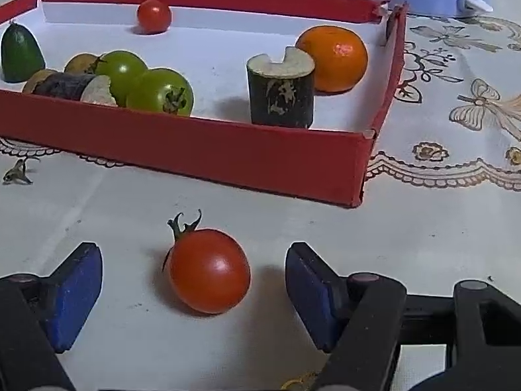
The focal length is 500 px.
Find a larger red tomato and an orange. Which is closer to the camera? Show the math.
Larger red tomato: at (208, 270), depth ≈ 13.7 cm
Orange: at (333, 57), depth ≈ 26.8 cm
Depths: 13.7 < 26.8
Closer: larger red tomato
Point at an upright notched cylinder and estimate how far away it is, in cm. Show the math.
Location: (281, 89)
Endpoints: (248, 87), (314, 87)
Span in the image = 314 - 248 = 66 px
Physical span ≈ 3.3 cm
Depth = focal length · physical span / span in the image = 500 · 3.3 / 66 = 25.0 cm
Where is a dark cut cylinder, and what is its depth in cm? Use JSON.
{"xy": [75, 89], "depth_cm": 23.7}
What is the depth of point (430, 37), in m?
0.358
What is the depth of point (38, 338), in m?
0.071
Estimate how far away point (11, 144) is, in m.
0.261
